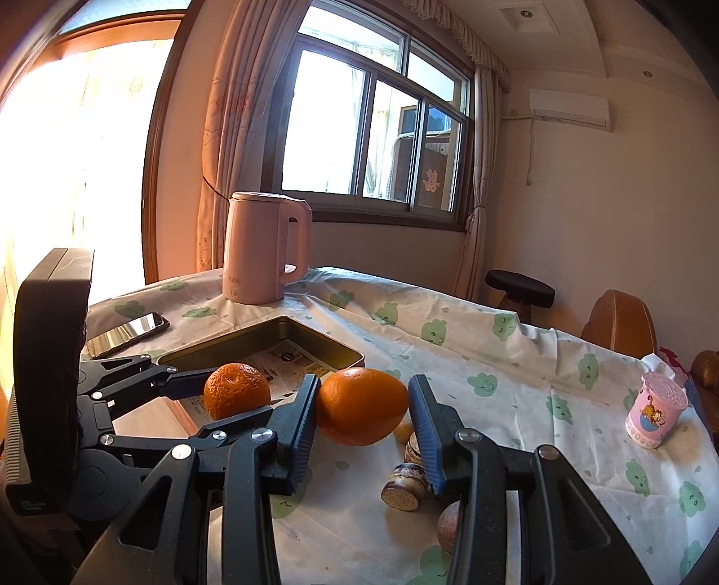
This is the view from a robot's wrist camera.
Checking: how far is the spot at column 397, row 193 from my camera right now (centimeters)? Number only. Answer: 181.1
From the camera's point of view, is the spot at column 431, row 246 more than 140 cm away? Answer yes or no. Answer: yes
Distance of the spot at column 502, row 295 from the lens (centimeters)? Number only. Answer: 217.4
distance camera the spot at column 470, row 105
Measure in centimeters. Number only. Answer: 181.2
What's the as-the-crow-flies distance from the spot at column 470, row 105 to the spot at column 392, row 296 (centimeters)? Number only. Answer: 238.8
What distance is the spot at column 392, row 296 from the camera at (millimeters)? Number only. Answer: 509
